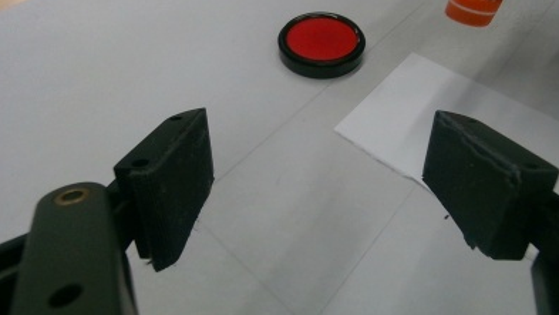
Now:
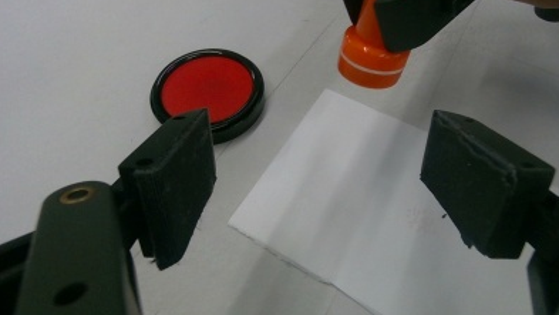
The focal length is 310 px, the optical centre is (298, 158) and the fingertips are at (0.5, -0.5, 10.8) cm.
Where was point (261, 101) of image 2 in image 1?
[362, 52]
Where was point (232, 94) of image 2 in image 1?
[340, 45]
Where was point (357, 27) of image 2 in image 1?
out of view
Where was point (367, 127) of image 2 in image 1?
[445, 82]
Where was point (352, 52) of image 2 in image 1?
out of view
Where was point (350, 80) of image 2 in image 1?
[454, 19]
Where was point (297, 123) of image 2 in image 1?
[388, 73]
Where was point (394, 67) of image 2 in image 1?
[490, 10]
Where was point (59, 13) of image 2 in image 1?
out of view
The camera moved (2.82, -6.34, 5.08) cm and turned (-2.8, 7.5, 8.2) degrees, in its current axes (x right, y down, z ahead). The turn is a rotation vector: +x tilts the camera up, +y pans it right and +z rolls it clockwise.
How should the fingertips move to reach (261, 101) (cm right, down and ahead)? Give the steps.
Match in image 1: (362, 52)
Lens distortion: small
Corrected for the turn = (362, 52) rotated by (2.8, -7.5, -8.2) degrees = (305, 31)
Disparity in y = 31 - 101 = -70 px
Pixels from centre = 31 - 158 = -127 px
Depth = (focal length * move down - pixels from centre * move ahead) / disparity = (310 * (-6.34) - (-127) * 5.08) / (-70) = (-1965.4 - (-645.16)) / (-70) = -1320.24 / (-70) = 18.9 cm
Right of the camera = (x - centre x) * depth / focal length = (261 - 298) * 18.9 / 310 = -2.3 cm
Down from the camera = (y - centre y) * depth / focal length = (101 - 158) * 18.9 / 310 = -3.5 cm
From the fingertips = (right, down, depth) - fingertips = (-2.3, -3.5, 18.9) - (0.5, -0.5, 10.8) = (-2.8, -3.0, 8.1) cm
Would closing now pinch that exact spot? no
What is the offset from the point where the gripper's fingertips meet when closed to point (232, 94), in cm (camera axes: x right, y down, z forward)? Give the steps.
Match in image 1: (340, 45)
Lens distortion: small
Corrected for the turn = (340, 45) rotated by (2.8, -7.5, -8.2) degrees = (282, 26)
Disparity in y = 26 - 94 = -68 px
Pixels from centre = 26 - 158 = -132 px
Depth = (focal length * move down - pixels from centre * move ahead) / disparity = (310 * (-6.34) - (-132) * 5.08) / (-68) = (-1965.4 - (-670.56)) / (-68) = -1294.84 / (-68) = 19.0 cm
Right of the camera = (x - centre x) * depth / focal length = (232 - 298) * 19.0 / 310 = -4.0 cm
Down from the camera = (y - centre y) * depth / focal length = (94 - 158) * 19.0 / 310 = -3.9 cm
From the fingertips = (right, down, depth) - fingertips = (-4.0, -3.9, 19.0) - (0.5, -0.5, 10.8) = (-4.5, -3.4, 8.2) cm
Would closing now pinch that exact spot? no
